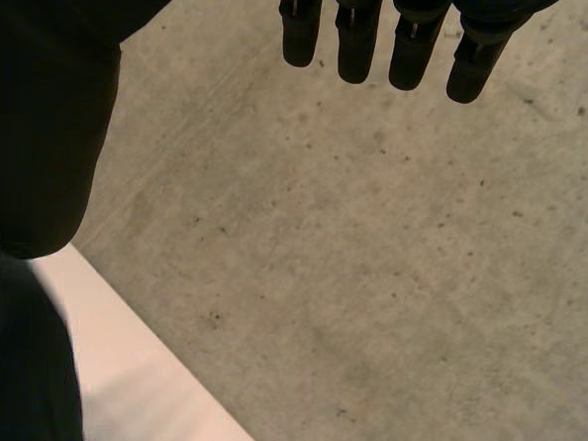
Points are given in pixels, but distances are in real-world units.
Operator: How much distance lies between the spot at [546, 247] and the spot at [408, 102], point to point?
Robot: Measured point to point, the spot at [546, 247] and the spot at [408, 102] are 0.253 m apart.
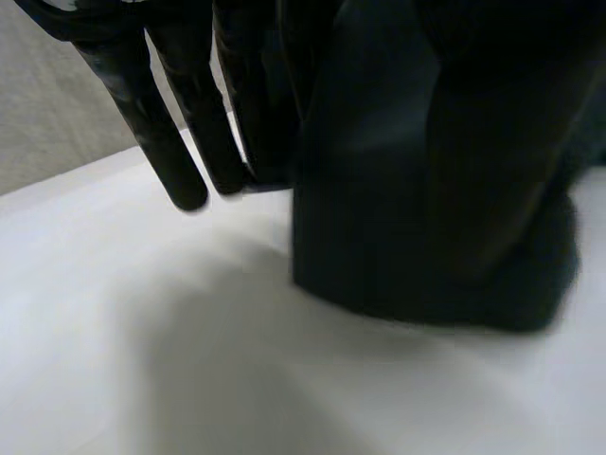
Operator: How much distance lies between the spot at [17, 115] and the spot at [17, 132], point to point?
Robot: Measured point to point, the spot at [17, 115] and the spot at [17, 132] are 0.023 m apart.
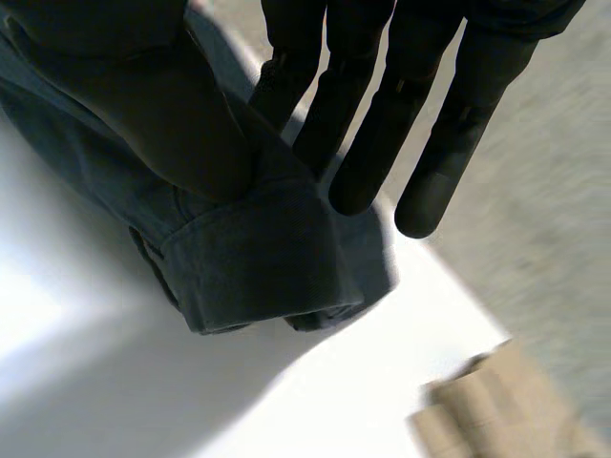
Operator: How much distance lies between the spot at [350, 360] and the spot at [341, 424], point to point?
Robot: Measured point to point, the spot at [350, 360] and the spot at [341, 424] are 0.064 m apart.
